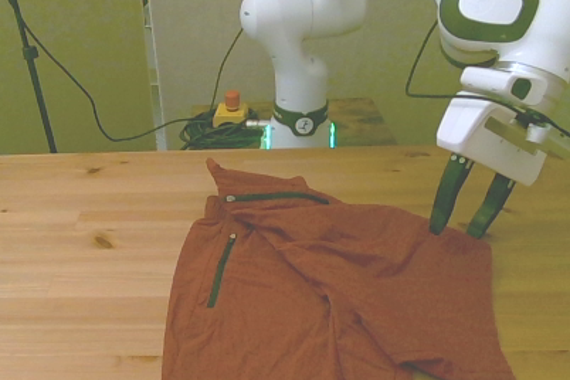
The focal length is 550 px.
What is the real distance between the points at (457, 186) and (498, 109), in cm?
9.9
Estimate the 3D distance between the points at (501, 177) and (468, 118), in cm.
14.6
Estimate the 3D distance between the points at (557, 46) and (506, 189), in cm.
18.7
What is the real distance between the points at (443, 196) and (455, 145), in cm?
7.4
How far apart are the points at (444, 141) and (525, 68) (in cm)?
12.7
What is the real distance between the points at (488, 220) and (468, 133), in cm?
16.1
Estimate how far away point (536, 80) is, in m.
0.637
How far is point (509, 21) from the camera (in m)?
0.647
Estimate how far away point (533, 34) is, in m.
0.649
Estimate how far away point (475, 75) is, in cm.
64.7
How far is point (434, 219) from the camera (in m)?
0.692
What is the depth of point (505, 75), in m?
0.622
